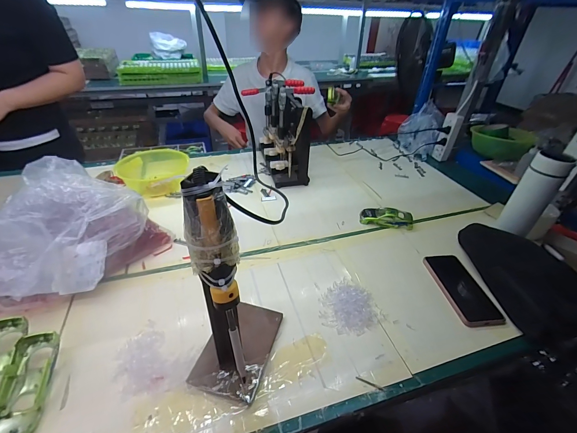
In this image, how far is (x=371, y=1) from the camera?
6.957ft

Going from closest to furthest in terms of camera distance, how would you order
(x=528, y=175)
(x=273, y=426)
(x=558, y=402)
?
(x=273, y=426) → (x=528, y=175) → (x=558, y=402)

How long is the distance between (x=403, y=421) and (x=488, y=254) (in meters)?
0.66

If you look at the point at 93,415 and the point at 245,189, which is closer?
the point at 93,415

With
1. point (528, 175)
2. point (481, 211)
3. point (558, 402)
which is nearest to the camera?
point (528, 175)

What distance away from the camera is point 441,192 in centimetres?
82.6

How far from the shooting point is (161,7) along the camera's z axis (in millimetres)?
2004

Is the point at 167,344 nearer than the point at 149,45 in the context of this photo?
Yes

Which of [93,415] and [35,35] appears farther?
[35,35]

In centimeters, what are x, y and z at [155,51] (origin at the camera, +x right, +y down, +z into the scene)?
(-106.6, -132.2, 227.3)

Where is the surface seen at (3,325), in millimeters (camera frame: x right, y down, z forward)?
(-442, 169, 440)

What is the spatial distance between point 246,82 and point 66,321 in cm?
106.5

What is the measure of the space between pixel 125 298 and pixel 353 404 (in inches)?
16.97

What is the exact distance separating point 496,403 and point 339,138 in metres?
2.30

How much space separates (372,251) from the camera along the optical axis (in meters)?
0.64

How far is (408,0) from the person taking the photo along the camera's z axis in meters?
2.05

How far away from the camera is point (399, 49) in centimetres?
131.6

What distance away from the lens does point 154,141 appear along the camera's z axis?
2.22 meters

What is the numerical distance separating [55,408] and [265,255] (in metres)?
0.40

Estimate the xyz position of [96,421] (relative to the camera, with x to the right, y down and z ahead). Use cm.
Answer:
(-25.4, 27.1, 37.5)

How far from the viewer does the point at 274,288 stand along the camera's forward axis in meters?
0.55

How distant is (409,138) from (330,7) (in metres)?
1.94

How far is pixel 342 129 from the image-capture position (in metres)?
2.70
